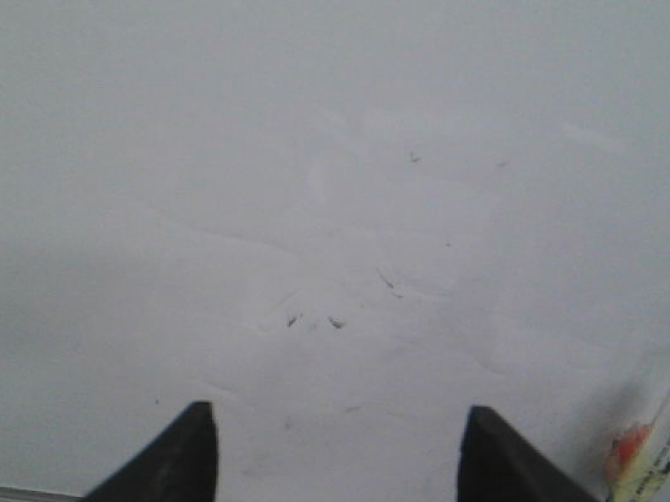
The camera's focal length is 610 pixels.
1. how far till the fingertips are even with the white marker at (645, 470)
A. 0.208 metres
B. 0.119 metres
B
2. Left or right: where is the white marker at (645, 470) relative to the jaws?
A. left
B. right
B
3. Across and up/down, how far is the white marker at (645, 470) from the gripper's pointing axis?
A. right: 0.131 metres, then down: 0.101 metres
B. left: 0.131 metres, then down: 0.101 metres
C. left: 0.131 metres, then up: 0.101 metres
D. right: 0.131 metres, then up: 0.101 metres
A
